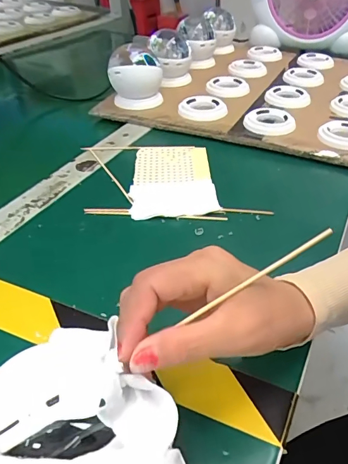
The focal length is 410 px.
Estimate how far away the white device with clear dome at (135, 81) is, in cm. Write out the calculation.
Endpoints: (135, 43), (135, 110)
Physical span ≈ 10.1 cm
Span in the image = 110 - 43 = 67 px
Depth = focal length × physical span / span in the image = 410 × 10.1 / 67 = 61.8 cm
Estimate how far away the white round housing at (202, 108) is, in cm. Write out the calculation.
Endpoints: (177, 109), (227, 108)
Physical span ≈ 7.4 cm
Span in the image = √((227 - 177)² + (109 - 108)²) = 50 px
Depth = focal length × physical span / span in the image = 410 × 7.4 / 50 = 60.7 cm
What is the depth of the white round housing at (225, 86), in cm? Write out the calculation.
Endpoints: (205, 87), (249, 87)
Physical span ≈ 7.7 cm
Span in the image = 249 - 205 = 44 px
Depth = focal length × physical span / span in the image = 410 × 7.7 / 44 = 71.8 cm
